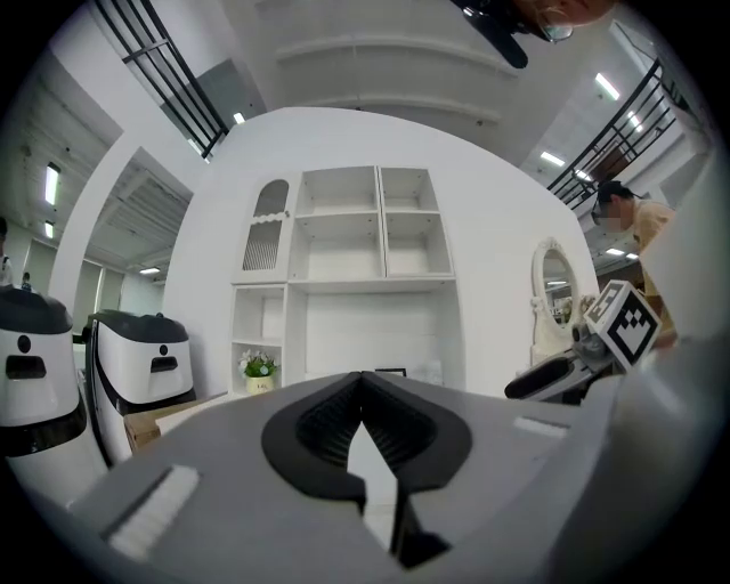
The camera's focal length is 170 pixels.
[INFO] depth offset the point at (379,337) relative to the point at (295,281) (inches): 6.9
[INFO] Euclidean the point at (319,207)–the point at (445,309) (inches): 37.1
[INFO] closer to viewer the point at (445,309) vs the point at (207,322): point at (445,309)
